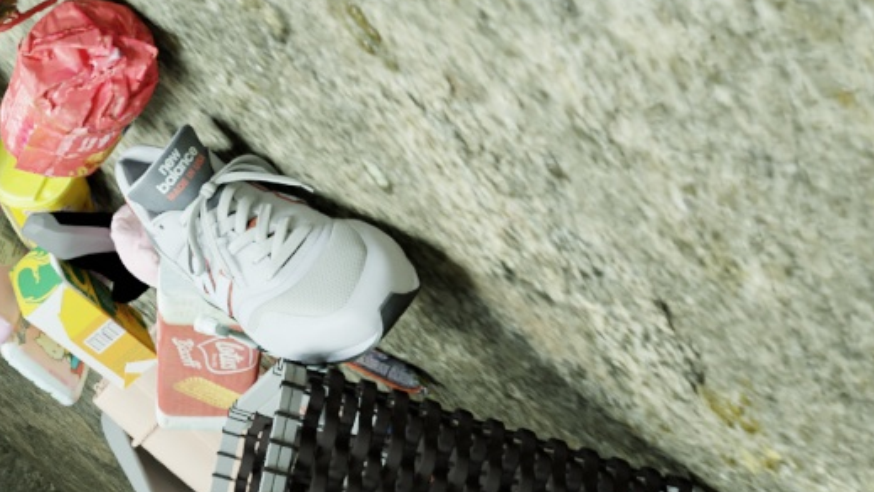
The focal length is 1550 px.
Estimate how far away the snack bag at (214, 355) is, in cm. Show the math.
Opposite edges: (171, 262), (171, 428)
Physical span across the view ≈ 12.0 cm
Span in the image = 428 − 262 = 166 px
Distance from the camera = focal length × physical span / span in the image = 1550 × 12.0 / 166 = 112.0 cm
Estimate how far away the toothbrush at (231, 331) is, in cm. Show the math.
Opposite edges: (198, 310), (288, 360)
Physical span across the view ≈ 6.7 cm
Span in the image = √((288 − 198)² + (360 − 310)²) = 103 px
Distance from the camera = focal length × physical span / span in the image = 1550 × 6.7 / 103 = 100.8 cm
